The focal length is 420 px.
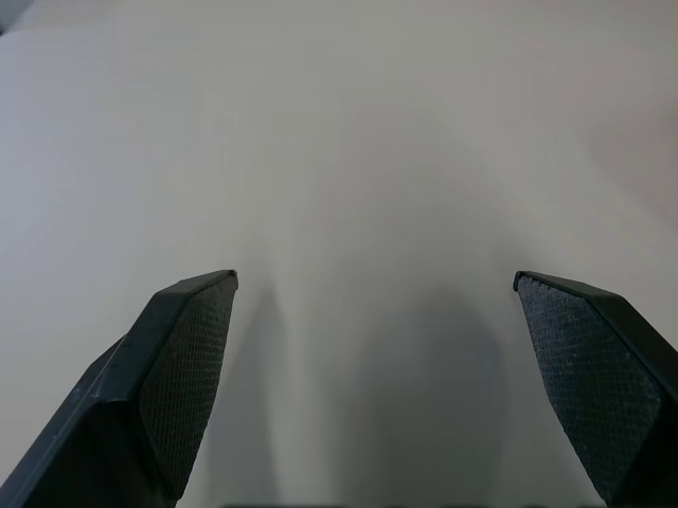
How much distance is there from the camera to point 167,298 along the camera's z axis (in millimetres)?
74

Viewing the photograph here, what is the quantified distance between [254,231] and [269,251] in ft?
0.033

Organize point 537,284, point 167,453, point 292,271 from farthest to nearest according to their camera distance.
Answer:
point 292,271
point 537,284
point 167,453

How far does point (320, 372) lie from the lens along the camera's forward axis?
10.7cm

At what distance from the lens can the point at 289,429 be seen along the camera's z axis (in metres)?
0.099

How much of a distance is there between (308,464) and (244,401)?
2.2 centimetres

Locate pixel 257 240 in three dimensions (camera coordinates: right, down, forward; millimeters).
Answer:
(-26, -5, 134)

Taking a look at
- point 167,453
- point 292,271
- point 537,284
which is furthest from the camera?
point 292,271

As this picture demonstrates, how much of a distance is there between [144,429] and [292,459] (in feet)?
0.148

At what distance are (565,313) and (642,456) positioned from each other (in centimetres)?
2.7

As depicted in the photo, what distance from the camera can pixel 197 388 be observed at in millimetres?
74

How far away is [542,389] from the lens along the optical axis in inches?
3.68

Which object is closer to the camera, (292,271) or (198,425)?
(198,425)

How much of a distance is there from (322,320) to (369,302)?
0.045ft

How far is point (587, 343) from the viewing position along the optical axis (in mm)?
73

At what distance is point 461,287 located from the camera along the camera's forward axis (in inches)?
4.49

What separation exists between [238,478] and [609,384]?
76 millimetres

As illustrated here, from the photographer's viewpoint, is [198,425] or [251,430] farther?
[251,430]

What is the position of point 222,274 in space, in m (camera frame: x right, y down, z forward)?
(-0.026, 0.004, 0.095)

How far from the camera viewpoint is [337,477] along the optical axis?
9.2cm

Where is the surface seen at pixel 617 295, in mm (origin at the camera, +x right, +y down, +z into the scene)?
(49, 7, 73)

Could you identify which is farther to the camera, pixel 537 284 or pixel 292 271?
pixel 292 271

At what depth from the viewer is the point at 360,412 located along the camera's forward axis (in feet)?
0.326
